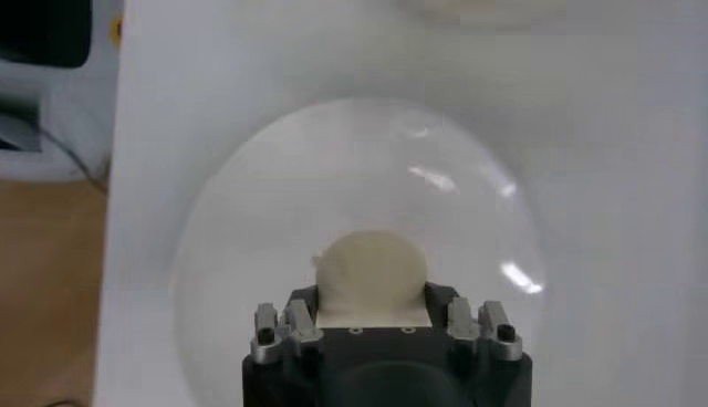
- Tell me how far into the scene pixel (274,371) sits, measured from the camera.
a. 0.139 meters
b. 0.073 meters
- a
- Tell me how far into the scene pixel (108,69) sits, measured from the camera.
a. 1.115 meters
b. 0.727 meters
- b
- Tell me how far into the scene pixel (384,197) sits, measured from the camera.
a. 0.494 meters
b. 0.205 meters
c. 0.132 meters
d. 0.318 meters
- d
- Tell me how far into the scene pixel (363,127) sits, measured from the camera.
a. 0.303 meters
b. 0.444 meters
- a
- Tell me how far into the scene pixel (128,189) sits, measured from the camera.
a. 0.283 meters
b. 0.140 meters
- a
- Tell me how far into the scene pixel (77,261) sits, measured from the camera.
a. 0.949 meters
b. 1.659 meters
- a
